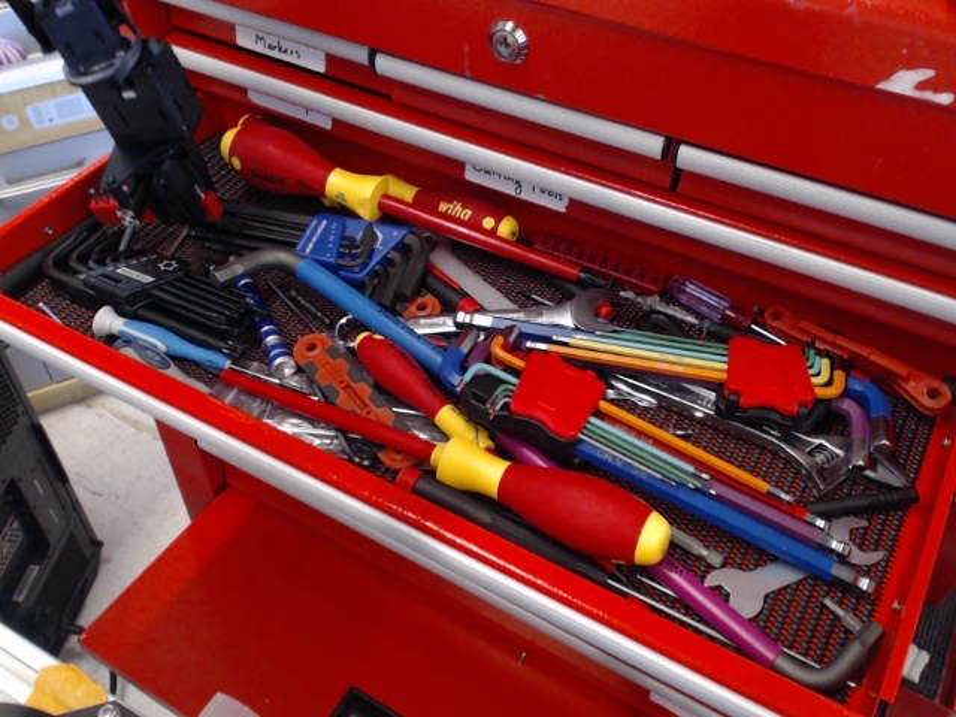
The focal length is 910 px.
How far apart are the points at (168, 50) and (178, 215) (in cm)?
10.2
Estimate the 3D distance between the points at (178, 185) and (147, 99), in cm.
5.7
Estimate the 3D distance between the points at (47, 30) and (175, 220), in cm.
12.7
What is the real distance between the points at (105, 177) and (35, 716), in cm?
30.4
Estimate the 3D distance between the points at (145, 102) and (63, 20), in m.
0.05
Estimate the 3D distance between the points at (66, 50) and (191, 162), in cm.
9.7
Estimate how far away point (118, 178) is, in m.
0.48
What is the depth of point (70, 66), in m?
0.46
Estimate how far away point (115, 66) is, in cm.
46.2
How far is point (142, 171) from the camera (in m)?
0.50
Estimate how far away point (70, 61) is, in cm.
46.1
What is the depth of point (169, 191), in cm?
51.2
